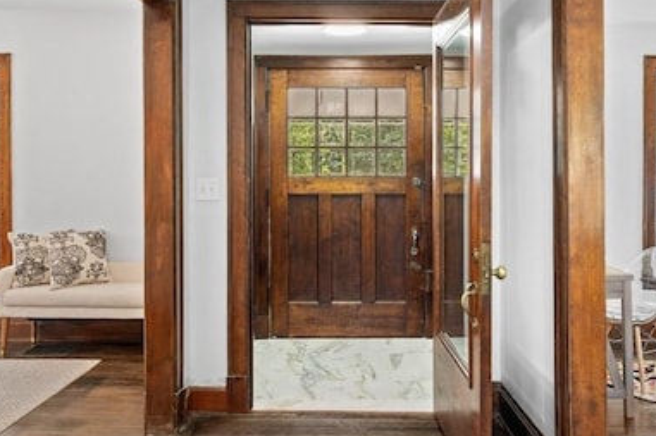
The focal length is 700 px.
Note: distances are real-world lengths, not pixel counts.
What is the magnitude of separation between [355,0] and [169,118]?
1.16m

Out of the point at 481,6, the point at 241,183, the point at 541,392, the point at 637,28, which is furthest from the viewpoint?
the point at 637,28

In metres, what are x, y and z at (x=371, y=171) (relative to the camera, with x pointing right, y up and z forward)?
(0.34, 0.37, 5.48)

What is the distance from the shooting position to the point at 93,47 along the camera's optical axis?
17.6ft

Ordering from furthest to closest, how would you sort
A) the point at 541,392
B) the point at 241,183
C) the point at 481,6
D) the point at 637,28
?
the point at 637,28, the point at 241,183, the point at 541,392, the point at 481,6

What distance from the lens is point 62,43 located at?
5.38m

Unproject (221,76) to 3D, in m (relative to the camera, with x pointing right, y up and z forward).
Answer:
(-0.56, 0.74, 3.63)

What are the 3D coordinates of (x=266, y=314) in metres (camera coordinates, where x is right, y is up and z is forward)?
(-0.48, -0.75, 5.53)

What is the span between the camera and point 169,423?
10.9 feet

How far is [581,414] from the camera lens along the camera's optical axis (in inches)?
99.1

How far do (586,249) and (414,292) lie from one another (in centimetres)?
304

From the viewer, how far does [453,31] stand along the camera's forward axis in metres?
2.97

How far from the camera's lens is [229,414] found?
3658mm

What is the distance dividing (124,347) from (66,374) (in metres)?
0.74

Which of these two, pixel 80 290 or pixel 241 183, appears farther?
pixel 80 290

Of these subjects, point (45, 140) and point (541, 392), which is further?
point (45, 140)

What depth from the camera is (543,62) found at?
2.78 meters

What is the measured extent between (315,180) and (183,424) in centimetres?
250

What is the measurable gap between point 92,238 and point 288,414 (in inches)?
95.7

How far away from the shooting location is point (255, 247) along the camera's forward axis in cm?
547

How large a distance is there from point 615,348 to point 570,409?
237 cm

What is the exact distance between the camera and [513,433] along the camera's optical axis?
10.6ft

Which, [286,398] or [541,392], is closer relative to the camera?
[541,392]
